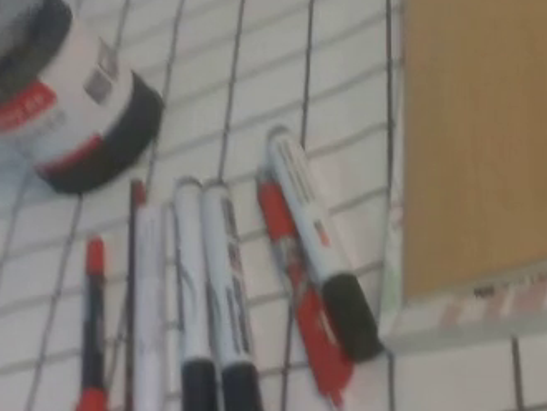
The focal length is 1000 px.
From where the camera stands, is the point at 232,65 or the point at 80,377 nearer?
the point at 80,377

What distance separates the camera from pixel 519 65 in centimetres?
40.0

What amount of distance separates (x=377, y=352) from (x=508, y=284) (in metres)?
0.059

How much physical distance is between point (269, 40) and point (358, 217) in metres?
0.160

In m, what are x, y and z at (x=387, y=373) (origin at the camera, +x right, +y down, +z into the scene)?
(0.043, 0.064, 0.377)

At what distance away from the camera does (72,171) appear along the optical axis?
54.0cm

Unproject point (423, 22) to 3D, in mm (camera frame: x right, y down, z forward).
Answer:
(67, -82, 454)

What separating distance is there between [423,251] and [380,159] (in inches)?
3.24

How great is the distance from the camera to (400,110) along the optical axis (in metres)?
0.433

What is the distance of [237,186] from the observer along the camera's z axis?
0.494 m

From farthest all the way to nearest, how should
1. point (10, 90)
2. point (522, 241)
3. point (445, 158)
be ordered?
point (10, 90) → point (445, 158) → point (522, 241)

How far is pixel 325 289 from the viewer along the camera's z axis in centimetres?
40.4

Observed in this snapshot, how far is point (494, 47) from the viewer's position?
41.6cm

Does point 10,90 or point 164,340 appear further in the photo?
point 10,90

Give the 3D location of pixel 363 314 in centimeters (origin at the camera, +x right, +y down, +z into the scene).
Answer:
(3.5, 4.3, 39.0)

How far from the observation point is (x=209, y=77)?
0.567m

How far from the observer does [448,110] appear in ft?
1.348

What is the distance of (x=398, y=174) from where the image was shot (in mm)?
412

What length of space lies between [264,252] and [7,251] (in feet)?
0.621

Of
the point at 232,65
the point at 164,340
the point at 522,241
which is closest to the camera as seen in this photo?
the point at 522,241

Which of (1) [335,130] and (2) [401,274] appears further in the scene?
(1) [335,130]

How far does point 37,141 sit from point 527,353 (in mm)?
286

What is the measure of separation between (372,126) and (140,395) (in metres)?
0.161
